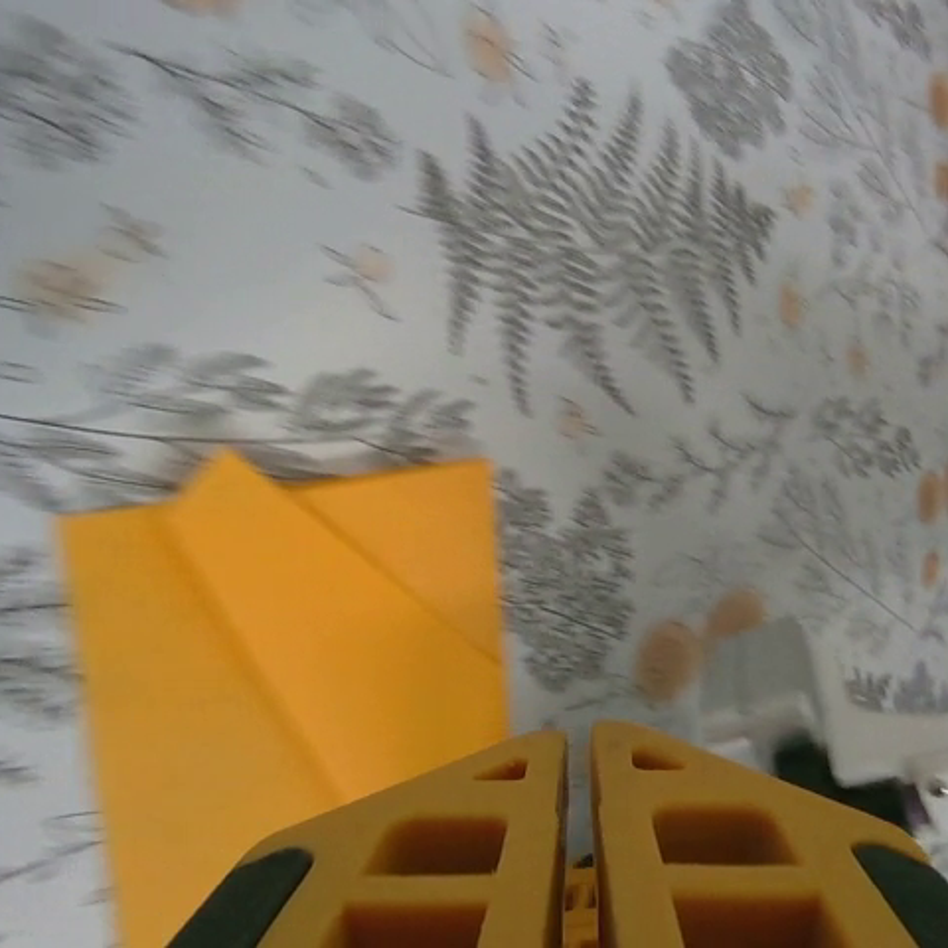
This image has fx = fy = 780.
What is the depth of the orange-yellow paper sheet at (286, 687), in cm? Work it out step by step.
Actual size ≈ 9.7 cm
Opposite edges: (89, 715), (500, 657)
Size in pixels = sqrt((500 - 89)^2 + (715 - 657)^2) = 415 px
Depth = focal length * actual size / size in pixels = 780 * 9.7 / 415 = 18.2 cm
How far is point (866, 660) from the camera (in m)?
0.363
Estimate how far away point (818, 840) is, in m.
0.064
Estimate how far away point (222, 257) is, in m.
0.159
